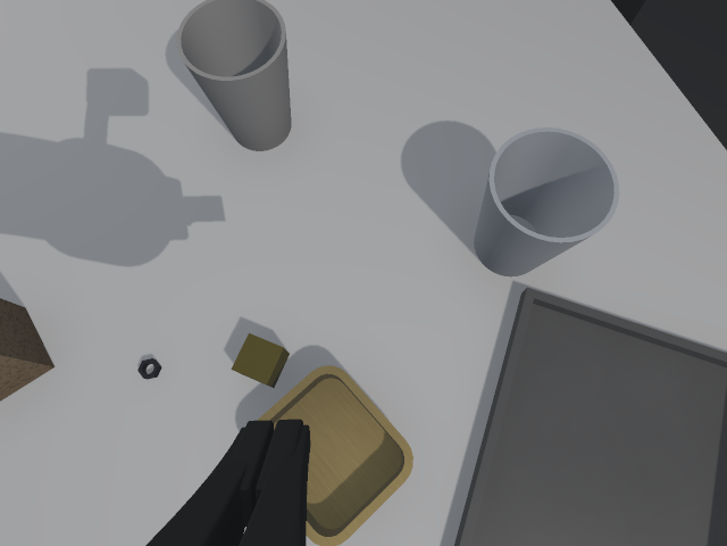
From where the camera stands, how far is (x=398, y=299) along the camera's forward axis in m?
0.368

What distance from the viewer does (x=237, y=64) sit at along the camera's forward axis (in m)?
0.383

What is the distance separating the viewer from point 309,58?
0.439 m

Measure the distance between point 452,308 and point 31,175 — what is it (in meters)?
0.360

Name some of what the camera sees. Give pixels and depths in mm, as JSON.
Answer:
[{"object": "cup", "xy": [543, 199], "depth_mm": 355}, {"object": "cube", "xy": [260, 360], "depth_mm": 328}, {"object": "nut", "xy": [144, 366], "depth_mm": 350}, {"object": "tray", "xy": [343, 453], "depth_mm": 331}]

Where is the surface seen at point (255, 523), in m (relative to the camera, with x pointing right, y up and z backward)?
(-0.018, -0.040, -0.079)

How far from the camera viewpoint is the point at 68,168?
40.5cm

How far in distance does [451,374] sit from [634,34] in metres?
0.358

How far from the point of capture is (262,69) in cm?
31.5

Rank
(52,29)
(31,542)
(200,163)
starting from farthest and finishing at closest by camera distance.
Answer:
(52,29), (200,163), (31,542)

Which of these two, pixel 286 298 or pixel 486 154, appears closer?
pixel 286 298

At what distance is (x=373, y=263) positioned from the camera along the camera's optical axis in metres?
0.377

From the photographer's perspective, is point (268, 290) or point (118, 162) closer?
point (268, 290)

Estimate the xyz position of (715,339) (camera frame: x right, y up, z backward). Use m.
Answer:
(0.258, -0.049, -0.357)

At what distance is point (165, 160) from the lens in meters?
0.407

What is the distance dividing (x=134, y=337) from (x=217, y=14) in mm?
239

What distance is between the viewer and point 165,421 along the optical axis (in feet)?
1.120

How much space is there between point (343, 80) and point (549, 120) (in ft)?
0.596
